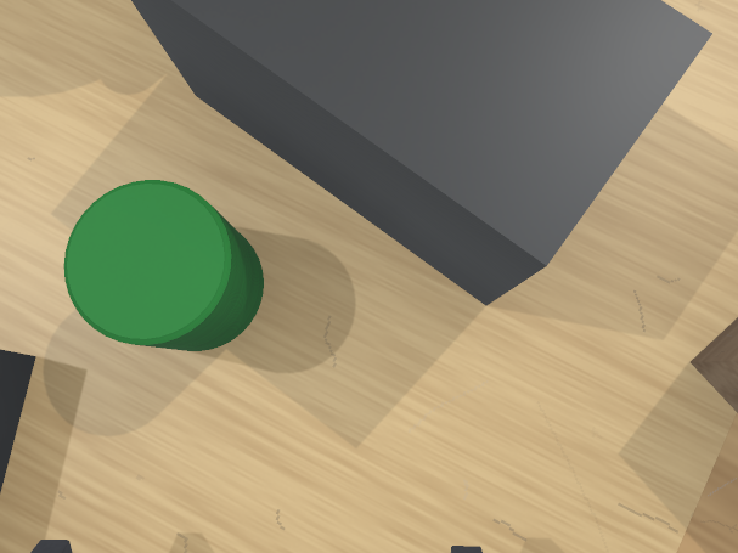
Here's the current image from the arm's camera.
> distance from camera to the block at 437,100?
112 millimeters.
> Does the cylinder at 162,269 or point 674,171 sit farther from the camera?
Point 674,171.
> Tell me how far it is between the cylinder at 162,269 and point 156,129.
63 millimeters.
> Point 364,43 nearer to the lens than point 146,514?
Yes.
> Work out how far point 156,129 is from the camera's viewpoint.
181 millimeters.
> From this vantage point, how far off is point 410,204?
131 millimeters.
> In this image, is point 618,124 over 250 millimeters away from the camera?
No.
